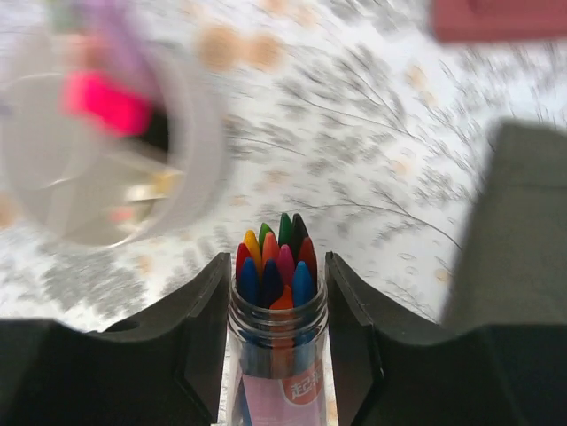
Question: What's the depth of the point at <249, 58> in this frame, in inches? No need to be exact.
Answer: About 12 in from the camera.

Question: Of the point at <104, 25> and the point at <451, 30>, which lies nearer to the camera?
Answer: I'd say the point at <104, 25>.

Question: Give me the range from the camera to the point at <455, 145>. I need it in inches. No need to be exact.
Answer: Close to 11 in.

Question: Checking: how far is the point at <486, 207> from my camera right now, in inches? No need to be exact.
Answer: Approximately 10 in.

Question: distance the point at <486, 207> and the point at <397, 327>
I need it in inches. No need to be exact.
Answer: It's about 9 in.

